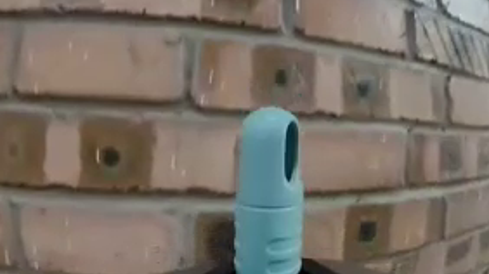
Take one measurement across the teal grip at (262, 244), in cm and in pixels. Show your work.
Physical size ≈ 2.4 cm
Edge pixels: (234, 244), (300, 244)
Size in the image = 300 − 234 = 66 px
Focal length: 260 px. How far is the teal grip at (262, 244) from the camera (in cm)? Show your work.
Depth = focal length × physical size ÷ size in the image = 260 × 2.4 ÷ 66 = 9.5 cm
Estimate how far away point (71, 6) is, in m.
0.14
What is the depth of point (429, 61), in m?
0.23
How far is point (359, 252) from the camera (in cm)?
20.0
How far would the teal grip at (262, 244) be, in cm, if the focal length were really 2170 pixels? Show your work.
Depth = focal length × physical size ÷ size in the image = 2170 × 2.4 ÷ 66 = 78.9 cm
